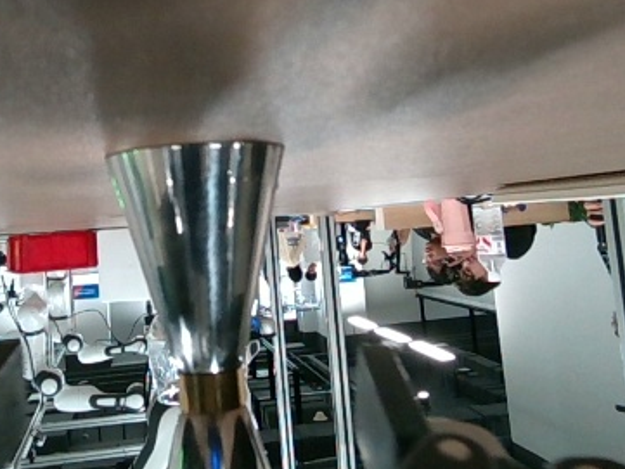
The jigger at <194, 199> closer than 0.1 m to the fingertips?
Yes
